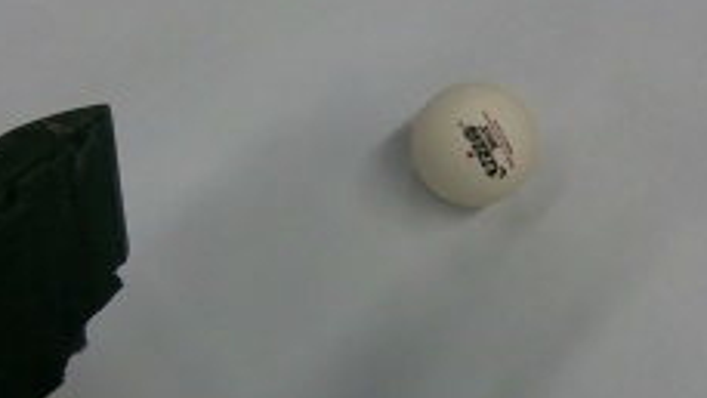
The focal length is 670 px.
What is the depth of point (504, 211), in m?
0.225
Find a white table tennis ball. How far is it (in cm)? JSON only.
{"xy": [473, 128], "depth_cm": 19.9}
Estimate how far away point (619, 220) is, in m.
0.224
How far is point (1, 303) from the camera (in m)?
0.065
